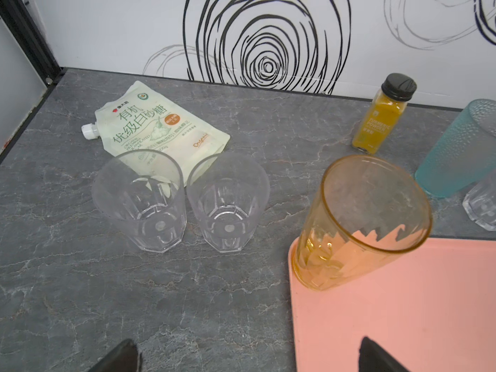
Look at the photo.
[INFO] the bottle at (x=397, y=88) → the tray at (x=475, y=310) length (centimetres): 28.0
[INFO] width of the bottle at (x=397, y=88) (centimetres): 4.3
